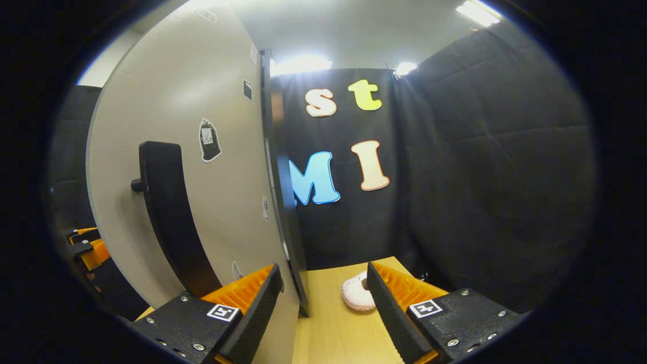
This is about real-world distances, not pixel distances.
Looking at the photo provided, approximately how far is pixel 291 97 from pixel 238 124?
3.298 ft

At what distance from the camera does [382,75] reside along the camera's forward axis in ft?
3.814

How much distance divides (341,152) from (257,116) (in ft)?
2.353

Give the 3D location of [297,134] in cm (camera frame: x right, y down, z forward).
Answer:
(-15.2, -31.2, 102.5)

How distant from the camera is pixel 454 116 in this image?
0.682 metres

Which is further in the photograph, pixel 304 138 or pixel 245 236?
pixel 304 138

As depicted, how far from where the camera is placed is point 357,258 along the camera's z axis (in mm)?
931

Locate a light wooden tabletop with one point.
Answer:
[334, 339]

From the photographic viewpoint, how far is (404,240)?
95.3 cm

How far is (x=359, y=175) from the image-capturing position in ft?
3.267

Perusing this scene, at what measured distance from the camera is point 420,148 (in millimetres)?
935

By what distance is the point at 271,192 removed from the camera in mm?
386

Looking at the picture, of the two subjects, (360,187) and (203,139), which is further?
(360,187)

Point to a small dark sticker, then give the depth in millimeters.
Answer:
(209,139), 174 millimeters

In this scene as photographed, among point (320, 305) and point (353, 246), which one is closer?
point (320, 305)

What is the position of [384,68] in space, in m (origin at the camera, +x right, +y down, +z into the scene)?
(0.504, -1.060, 1.183)

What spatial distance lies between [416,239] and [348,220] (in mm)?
429

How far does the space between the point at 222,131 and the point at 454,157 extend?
92.8 centimetres

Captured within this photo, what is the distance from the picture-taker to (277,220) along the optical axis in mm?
395
